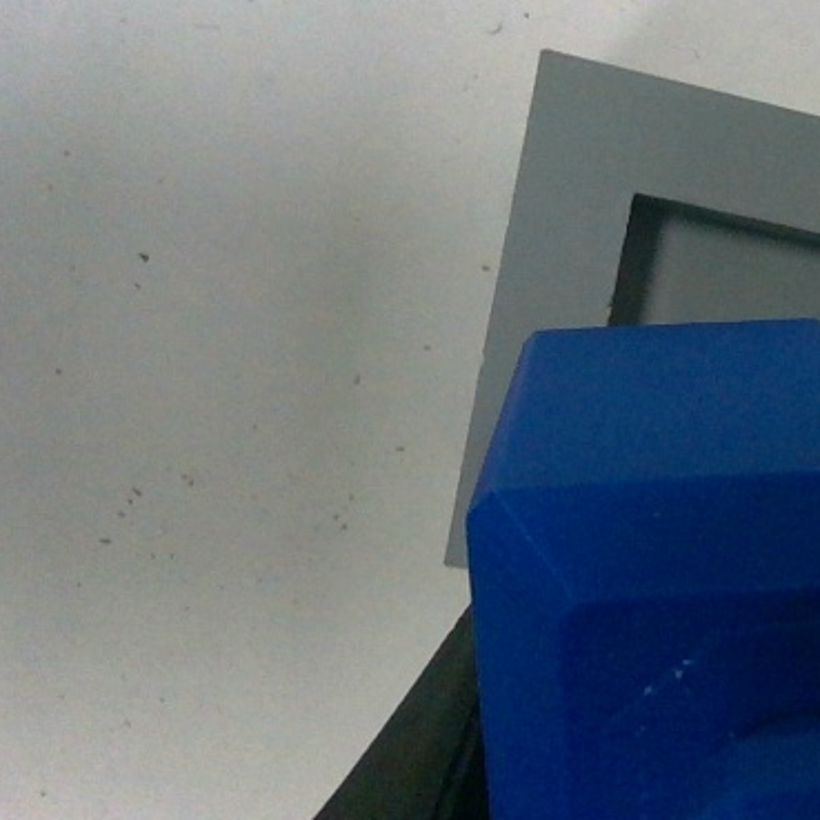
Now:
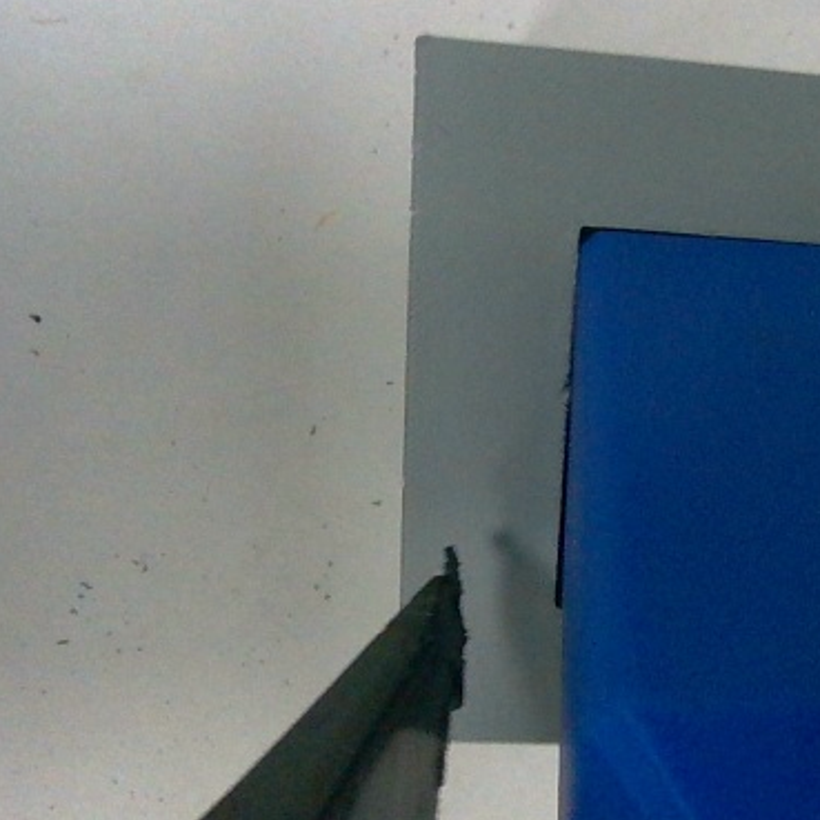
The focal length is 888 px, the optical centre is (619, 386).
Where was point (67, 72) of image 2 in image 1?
[211, 66]
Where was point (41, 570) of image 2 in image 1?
[100, 473]
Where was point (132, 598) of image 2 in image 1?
[175, 508]
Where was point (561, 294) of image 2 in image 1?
[613, 238]
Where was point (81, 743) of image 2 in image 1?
[102, 637]
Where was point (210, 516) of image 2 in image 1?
[257, 443]
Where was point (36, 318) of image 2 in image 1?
[144, 257]
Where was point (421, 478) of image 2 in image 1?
[492, 362]
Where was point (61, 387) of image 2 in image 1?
[151, 317]
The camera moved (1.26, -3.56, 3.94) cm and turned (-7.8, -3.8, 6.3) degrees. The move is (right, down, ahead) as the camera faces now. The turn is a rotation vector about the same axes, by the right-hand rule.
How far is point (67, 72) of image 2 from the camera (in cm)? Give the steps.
In image 1: (211, 66)
Lens distortion: small
With the camera's turn undone = (211, 66) rotated by (7.8, 3.8, -6.3) degrees = (220, -20)
Shift in x = 220 − 67 = 153 px
Pixels from centre = 220 − 619 = -399 px
Depth = (focal length × move right − pixels from centre × move ahead) / shift = (888 × 1.26 − (-399) × 3.94) / 153 = (1118.88 − (-1572.06)) / 153 = 2690.94 / 153 = 17.6 cm
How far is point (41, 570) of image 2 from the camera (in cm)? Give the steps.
In image 1: (100, 473)
Lens distortion: small
With the camera's turn undone = (100, 473) rotated by (7.8, 3.8, -6.3) degrees = (185, 402)
Shift in y = 402 − 570 = -168 px
Pixels from centre = 402 − 386 = 16 px
Depth = (focal length × move down − pixels from centre × move ahead) / shift = (888 × (-3.56) − 16 × 3.94) / (-168) = (-3161.28 − 63.04) / (-168) = -3224.32 / (-168) = 19.2 cm
